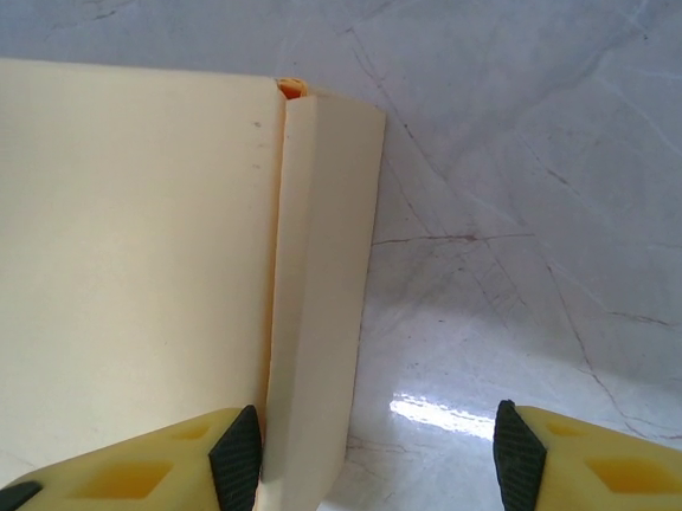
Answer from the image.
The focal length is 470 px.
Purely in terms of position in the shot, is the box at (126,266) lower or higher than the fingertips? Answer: higher
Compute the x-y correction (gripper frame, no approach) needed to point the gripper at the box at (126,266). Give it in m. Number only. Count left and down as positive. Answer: (0.054, -0.026)
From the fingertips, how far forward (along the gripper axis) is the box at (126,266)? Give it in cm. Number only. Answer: 2.1
